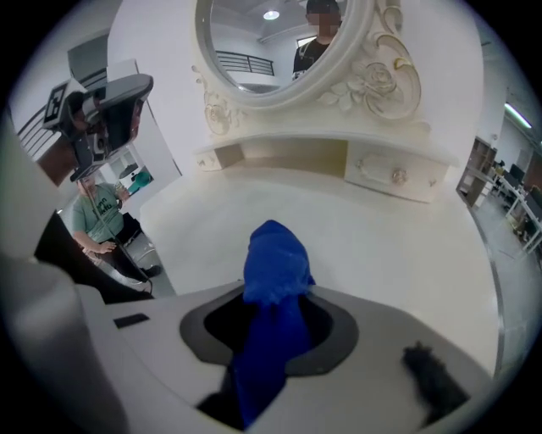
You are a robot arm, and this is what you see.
How far does the cloth at x=273, y=254 lie from the point of view of this shot? [inches]
3.6
Checking: how far is the point at x=230, y=276 from my camera right now? [inches]
5.3
What distance separates the point at x=320, y=299 from the camera? [inches]
2.8
Compare the point at x=387, y=191 with the worktop at x=381, y=246: which one is closer to the camera?
worktop at x=381, y=246
Please verify whether the lens is less than 30 inches from the point at x=263, y=148. Return a boolean.
true
Depth of the point at x=332, y=297 from the viewer? [inches]
2.9
How far does the point at x=340, y=165 lie from the point of view of this shot? [inches]
10.6
Compute the depth of the point at x=284, y=252 in camera coordinates. [inches]
3.7
